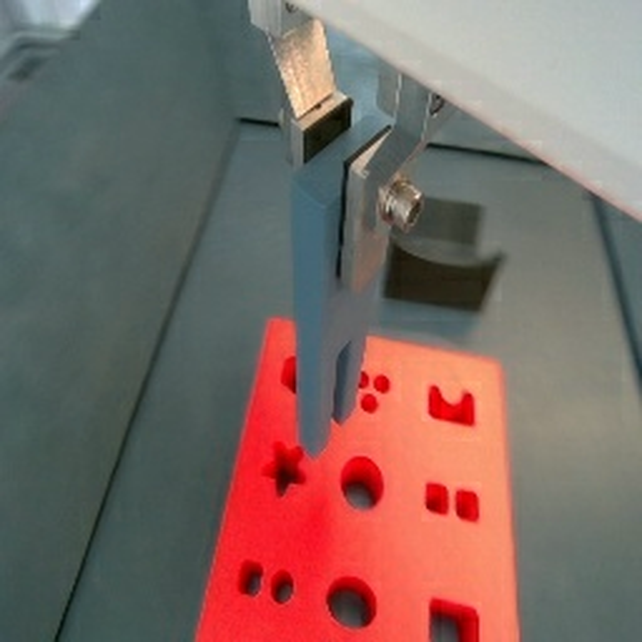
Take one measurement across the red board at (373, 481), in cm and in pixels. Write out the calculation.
Real span ≈ 23.0 cm
Opposite edges: (234, 481), (507, 481)
Apparent span = 507 - 234 = 273 px
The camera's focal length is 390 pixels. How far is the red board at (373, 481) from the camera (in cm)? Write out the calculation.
Depth = focal length × real span / apparent span = 390 × 23.0 / 273 = 32.9 cm
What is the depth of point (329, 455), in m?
0.340
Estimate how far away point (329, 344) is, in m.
0.163
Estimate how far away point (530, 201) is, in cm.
55.0
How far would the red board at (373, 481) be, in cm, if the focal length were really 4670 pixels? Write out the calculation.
Depth = focal length × real span / apparent span = 4670 × 23.0 / 273 = 393.4 cm
